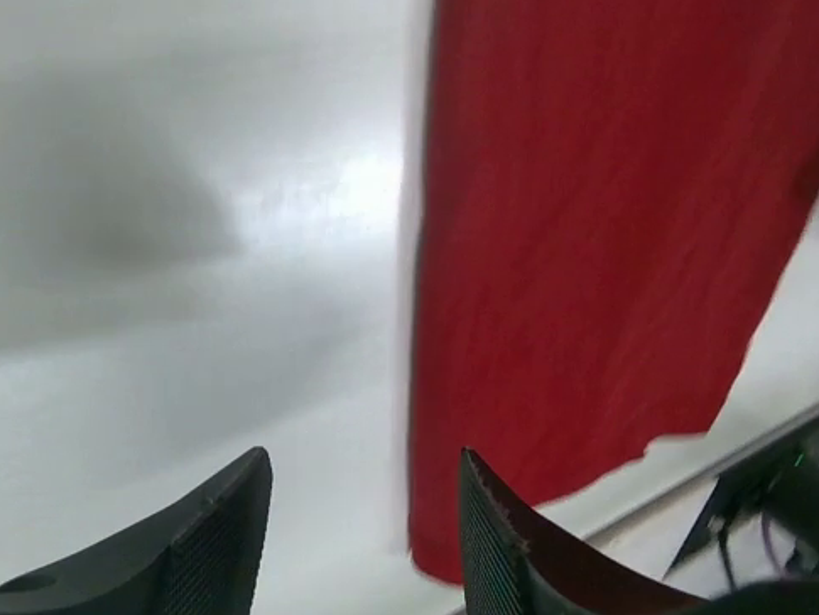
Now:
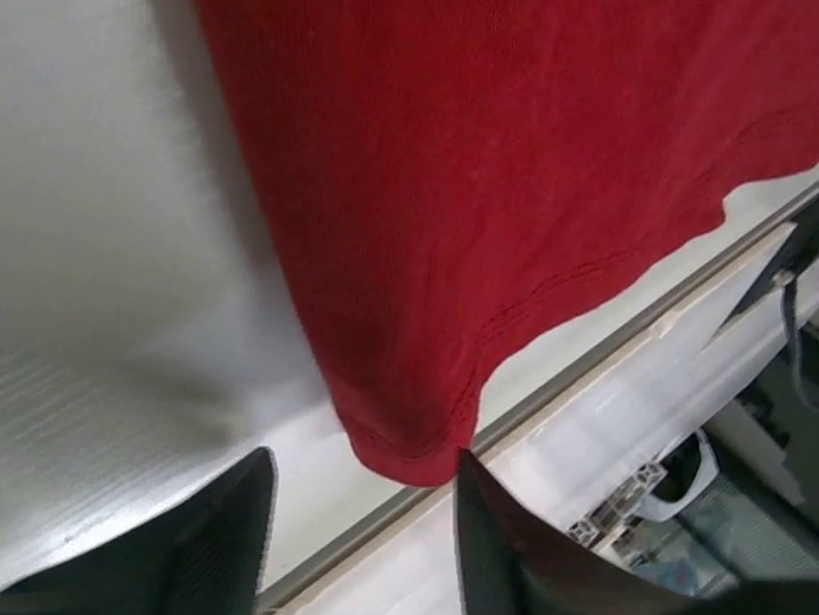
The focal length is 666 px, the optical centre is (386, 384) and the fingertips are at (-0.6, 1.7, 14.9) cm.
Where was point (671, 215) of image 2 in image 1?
[610, 448]
